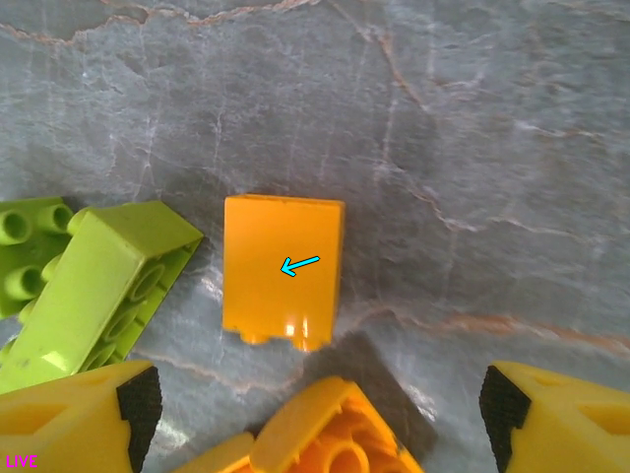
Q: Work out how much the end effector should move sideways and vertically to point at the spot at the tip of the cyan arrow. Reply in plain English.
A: Aligning the claw with the spot at the tip of the cyan arrow in the gripper's own frame takes 10mm to the left and 18mm up.
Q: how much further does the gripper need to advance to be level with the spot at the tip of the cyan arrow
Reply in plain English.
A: Ignoring sideways offset, the spot at the tip of the cyan arrow is ahead of the fingertips along the gripper's pointing direction by 20mm.
